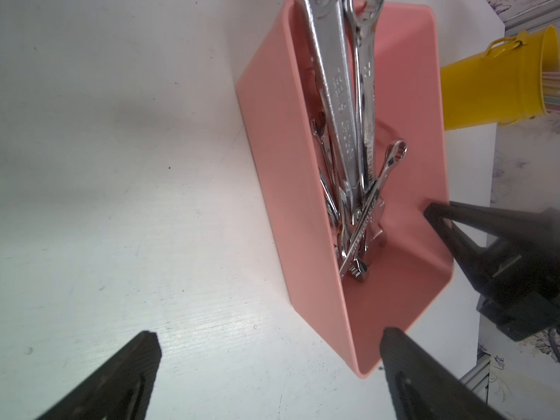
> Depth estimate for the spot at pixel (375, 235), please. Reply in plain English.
The scene depth at the spot at pixel (375, 235) is 0.289 m.
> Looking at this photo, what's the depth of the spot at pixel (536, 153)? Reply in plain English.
In this image, the depth of the spot at pixel (536, 153) is roughly 0.556 m.
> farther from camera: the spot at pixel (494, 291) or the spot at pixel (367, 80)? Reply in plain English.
Comparing the spot at pixel (494, 291) with the spot at pixel (367, 80), the object at greater depth is the spot at pixel (494, 291).
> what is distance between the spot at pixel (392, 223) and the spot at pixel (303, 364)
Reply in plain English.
The estimated distance from the spot at pixel (303, 364) to the spot at pixel (392, 223) is 0.179 m.
